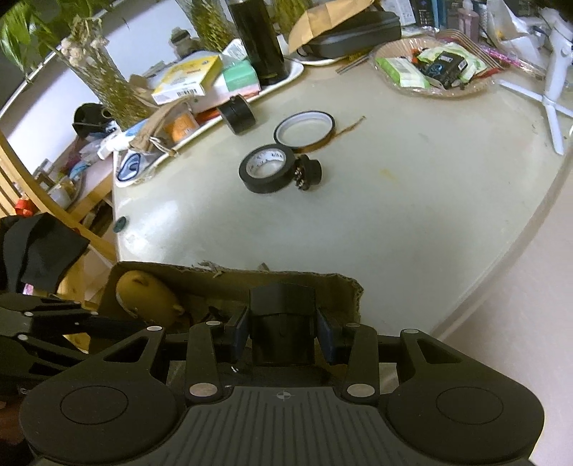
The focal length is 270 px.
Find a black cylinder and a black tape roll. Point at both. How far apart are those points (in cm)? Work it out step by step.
Black cylinder: pixel (255, 29), depth ≈ 35.6 cm
Black tape roll: pixel (267, 169), depth ≈ 34.4 cm
Offset across the image ≈ 28.4 cm
Depth offset = 35.6 - 34.4 = 1.2 cm
Total distance = √(offset across the image² + depth offset²) = √(28.4² + 1.2²) = 28.4 cm
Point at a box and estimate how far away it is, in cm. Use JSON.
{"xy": [193, 76], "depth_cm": 38.1}
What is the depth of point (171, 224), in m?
0.351
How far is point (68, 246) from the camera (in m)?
0.479
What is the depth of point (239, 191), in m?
0.340
